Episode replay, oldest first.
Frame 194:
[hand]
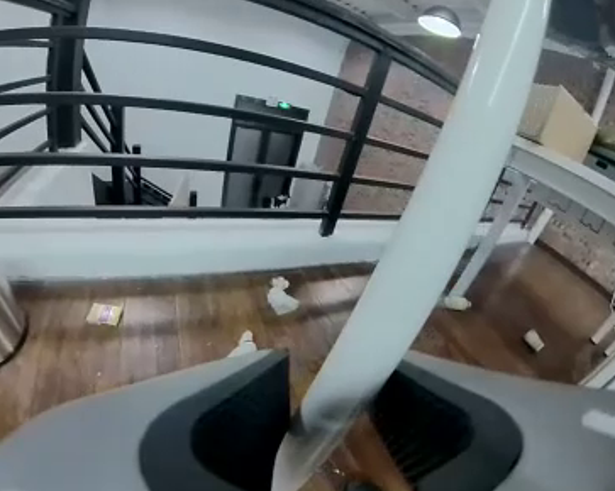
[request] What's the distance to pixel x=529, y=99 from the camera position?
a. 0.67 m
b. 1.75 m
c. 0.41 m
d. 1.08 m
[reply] c. 0.41 m
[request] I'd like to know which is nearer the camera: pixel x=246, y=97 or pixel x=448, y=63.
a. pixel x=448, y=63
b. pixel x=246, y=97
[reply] a. pixel x=448, y=63
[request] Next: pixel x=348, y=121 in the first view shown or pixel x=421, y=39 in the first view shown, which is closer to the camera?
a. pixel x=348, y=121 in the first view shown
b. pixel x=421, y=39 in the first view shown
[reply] b. pixel x=421, y=39 in the first view shown
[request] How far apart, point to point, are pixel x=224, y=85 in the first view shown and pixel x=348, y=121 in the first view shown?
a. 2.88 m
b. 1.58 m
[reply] a. 2.88 m
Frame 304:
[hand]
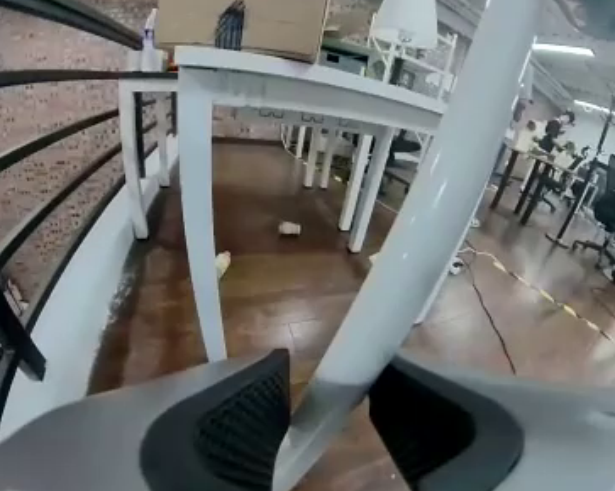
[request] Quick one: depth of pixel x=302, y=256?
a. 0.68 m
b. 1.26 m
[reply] b. 1.26 m
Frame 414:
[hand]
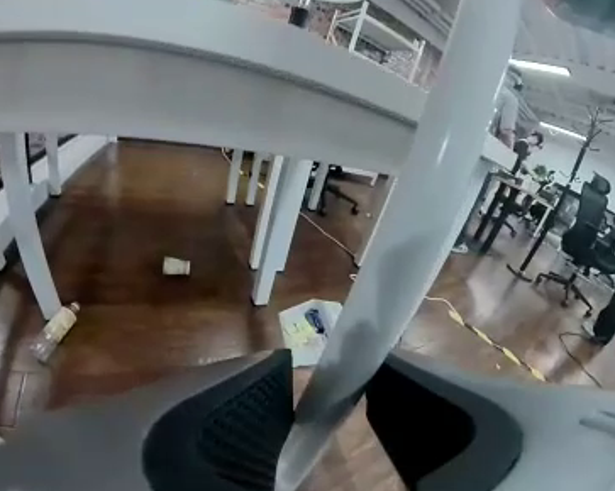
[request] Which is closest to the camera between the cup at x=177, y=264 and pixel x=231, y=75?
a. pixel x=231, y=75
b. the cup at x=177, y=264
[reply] a. pixel x=231, y=75
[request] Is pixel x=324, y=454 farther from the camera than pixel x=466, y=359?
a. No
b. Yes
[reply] a. No
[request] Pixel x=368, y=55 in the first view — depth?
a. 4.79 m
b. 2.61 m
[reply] a. 4.79 m
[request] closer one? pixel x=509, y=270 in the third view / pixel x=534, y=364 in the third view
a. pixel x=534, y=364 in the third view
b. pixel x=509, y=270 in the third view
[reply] a. pixel x=534, y=364 in the third view
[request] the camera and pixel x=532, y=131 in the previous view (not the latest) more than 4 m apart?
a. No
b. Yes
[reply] a. No
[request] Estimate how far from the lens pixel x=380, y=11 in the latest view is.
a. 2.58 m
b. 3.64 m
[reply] a. 2.58 m
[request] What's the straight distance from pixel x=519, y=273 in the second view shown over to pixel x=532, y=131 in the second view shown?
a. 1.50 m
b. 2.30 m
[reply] b. 2.30 m
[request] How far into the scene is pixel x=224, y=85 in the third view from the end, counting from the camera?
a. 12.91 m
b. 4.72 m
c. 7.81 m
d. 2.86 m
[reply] b. 4.72 m
